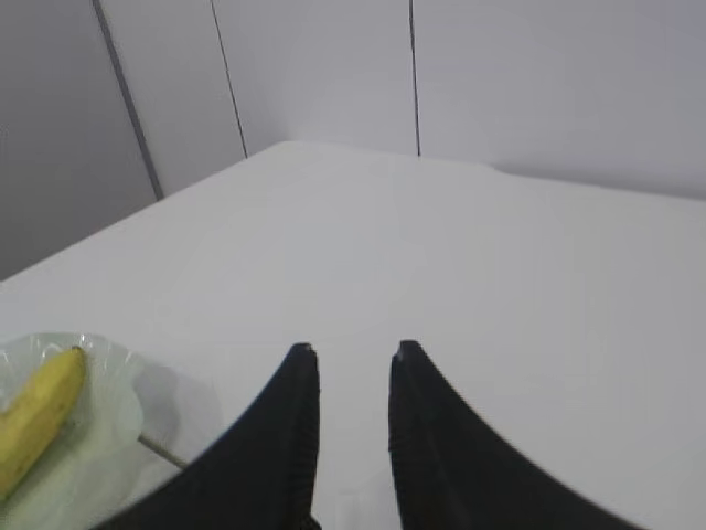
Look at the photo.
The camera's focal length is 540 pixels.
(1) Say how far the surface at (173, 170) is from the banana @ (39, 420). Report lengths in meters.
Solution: around 1.090 metres
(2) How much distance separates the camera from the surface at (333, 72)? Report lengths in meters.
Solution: around 0.936 metres
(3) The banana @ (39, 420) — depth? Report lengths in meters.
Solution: around 0.415 metres
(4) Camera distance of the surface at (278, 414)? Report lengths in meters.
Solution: around 0.086 metres
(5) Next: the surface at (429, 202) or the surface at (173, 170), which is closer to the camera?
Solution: the surface at (429, 202)
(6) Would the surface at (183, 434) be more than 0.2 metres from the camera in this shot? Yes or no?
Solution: yes
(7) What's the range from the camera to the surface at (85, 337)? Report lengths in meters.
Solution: around 0.475 metres
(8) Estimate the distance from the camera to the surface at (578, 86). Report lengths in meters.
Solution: around 0.707 metres
